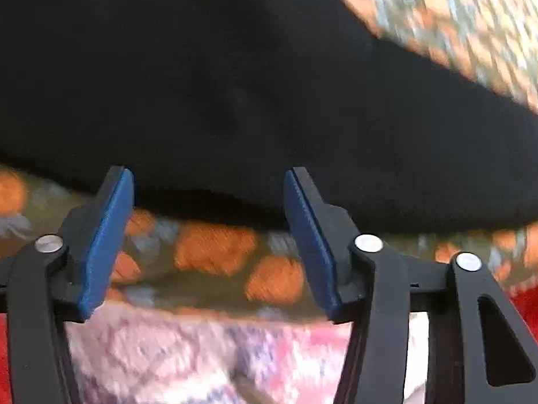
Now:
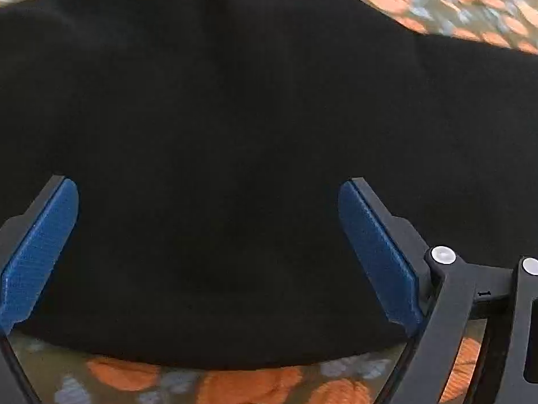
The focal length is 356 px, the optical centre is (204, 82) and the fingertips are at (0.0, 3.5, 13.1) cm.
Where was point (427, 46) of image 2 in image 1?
[380, 47]
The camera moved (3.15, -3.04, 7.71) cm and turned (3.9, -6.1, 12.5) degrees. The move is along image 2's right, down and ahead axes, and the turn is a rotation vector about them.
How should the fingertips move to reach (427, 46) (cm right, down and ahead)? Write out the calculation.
Match in image 1: (380, 47)
Lens distortion: too large to triangulate
Depth by eye ≈ 21.5 cm
Right of the camera ≈ 15.8 cm
Down from the camera ≈ -2.5 cm
From the fingertips = (right, down, depth) - fingertips = (15.8, -2.5, 21.5) - (0.0, 3.5, 13.1) = (15.8, -6.0, 8.4) cm
Between the fingers? no
